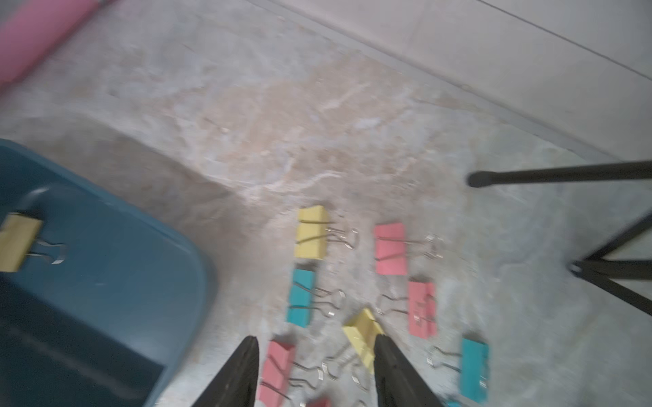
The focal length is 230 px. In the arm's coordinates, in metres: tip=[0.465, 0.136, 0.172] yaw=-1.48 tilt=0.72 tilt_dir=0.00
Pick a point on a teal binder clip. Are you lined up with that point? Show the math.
Teal binder clip: at (304, 290)
Going straight down, the gripper lands at: (305, 307)
Error right in the picture: about -0.002 m
Error up in the picture: about 0.015 m
Picture right, in the arm's axes = (cos(yaw), sin(yaw)) = (cos(-1.48), sin(-1.48)) = (0.091, -0.996)
Picture up, in the arm's axes = (-sin(yaw), cos(yaw)) = (0.996, 0.091)
Move = error right * picture right + error up * picture up = -0.002 * (0.091, -0.996) + 0.015 * (0.996, 0.091) = (0.015, 0.003) m
Target = tip + move = (0.465, 0.136) + (0.015, 0.003) = (0.480, 0.139) m
Distance to move = sqrt(0.015^2 + 0.003^2) = 0.015 m
Lined up (within 0.02 m)? 0.015 < 0.02, so yes
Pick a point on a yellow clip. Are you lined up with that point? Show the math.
Yellow clip: at (361, 328)
Going straight down, the gripper lands at: (305, 307)
Error right in the picture: about 0.055 m
Error up in the picture: about -0.018 m
Picture right, in the arm's axes = (cos(yaw), sin(yaw)) = (cos(-1.48), sin(-1.48)) = (0.091, -0.996)
Picture up, in the arm's axes = (-sin(yaw), cos(yaw)) = (0.996, 0.091)
Move = error right * picture right + error up * picture up = 0.055 * (0.091, -0.996) + (-0.018) * (0.996, 0.091) = (-0.013, -0.056) m
Target = tip + move = (0.465, 0.136) + (-0.013, -0.056) = (0.452, 0.080) m
Distance to move = sqrt((-0.013)^2 + (-0.056)^2) = 0.057 m
Lined up (within 0.02 m)? 0.057 >= 0.02, so no
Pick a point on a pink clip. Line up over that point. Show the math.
Pink clip: at (422, 324)
Going straight down, the gripper lands at: (305, 307)
Error right in the picture: about 0.117 m
Error up in the picture: about -0.015 m
Picture right, in the arm's axes = (cos(yaw), sin(yaw)) = (cos(-1.48), sin(-1.48)) = (0.091, -0.996)
Picture up, in the arm's axes = (-sin(yaw), cos(yaw)) = (0.996, 0.091)
Move = error right * picture right + error up * picture up = 0.117 * (0.091, -0.996) + (-0.015) * (0.996, 0.091) = (-0.004, -0.118) m
Target = tip + move = (0.465, 0.136) + (-0.004, -0.118) = (0.461, 0.018) m
Distance to move = sqrt((-0.004)^2 + (-0.118)^2) = 0.118 m
Lined up before moving (within 0.02 m)? 0.118 >= 0.02, so no
